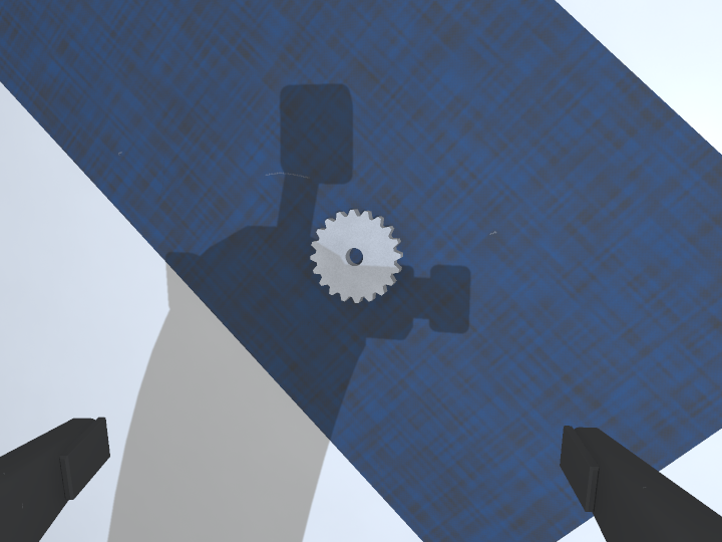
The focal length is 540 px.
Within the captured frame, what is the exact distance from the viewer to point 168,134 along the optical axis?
350 millimetres

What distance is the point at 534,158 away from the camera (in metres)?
0.290

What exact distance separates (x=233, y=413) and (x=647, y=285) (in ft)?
0.877

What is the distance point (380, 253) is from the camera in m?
0.313

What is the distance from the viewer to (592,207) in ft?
0.938

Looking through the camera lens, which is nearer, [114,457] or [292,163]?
[292,163]

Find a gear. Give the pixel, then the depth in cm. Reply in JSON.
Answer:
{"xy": [371, 248], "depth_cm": 31.4}

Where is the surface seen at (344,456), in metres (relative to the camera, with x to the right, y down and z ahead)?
(-0.011, 0.119, 0.348)

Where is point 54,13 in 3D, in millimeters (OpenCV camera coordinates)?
(-204, -172, 360)

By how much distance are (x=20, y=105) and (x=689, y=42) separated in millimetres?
416

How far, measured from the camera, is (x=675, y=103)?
0.269 metres

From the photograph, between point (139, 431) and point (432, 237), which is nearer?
point (432, 237)

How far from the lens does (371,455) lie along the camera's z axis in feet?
1.124

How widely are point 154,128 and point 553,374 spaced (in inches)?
11.40

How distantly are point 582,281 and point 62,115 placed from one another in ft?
1.154

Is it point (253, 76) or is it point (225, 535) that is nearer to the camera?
point (253, 76)

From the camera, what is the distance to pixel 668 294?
0.282 metres

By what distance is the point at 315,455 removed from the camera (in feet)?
1.164
